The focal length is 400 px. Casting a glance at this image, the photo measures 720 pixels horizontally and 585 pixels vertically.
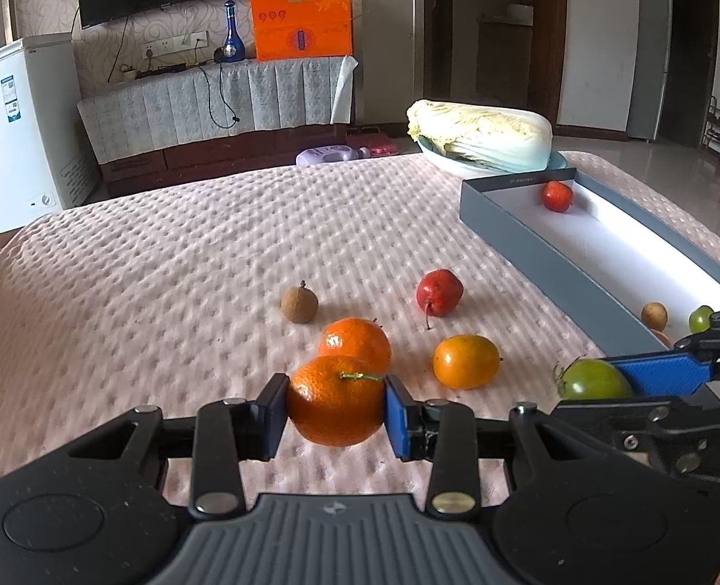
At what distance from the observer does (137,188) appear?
64.14 inches

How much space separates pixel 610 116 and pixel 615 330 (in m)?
3.10

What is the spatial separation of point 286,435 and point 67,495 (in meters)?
0.16

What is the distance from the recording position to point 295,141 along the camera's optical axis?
5.507ft

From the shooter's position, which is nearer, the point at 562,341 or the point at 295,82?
the point at 562,341

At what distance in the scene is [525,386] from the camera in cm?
22.8

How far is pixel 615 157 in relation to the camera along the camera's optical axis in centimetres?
222.1

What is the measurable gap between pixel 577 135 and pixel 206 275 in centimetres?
295.0

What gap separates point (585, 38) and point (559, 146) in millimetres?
834

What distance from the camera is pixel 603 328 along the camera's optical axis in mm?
239

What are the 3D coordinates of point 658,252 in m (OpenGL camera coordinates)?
(0.309, 0.040, -0.326)

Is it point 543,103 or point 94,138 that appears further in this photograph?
point 543,103

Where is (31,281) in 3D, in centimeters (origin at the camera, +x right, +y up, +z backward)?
(-33.9, 1.1, -31.1)

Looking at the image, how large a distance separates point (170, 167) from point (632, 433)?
187.6cm

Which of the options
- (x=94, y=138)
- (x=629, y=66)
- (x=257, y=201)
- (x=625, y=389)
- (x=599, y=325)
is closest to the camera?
(x=625, y=389)

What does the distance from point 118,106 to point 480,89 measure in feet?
9.85

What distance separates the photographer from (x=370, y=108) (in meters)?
2.03

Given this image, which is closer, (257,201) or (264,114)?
(257,201)

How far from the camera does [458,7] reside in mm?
2733

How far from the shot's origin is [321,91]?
1.56m

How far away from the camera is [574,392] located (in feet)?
0.45

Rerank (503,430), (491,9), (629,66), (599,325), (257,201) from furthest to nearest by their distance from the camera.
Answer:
(491,9)
(629,66)
(257,201)
(599,325)
(503,430)

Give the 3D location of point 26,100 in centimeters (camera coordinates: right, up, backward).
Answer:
(-129.7, 76.4, -101.6)
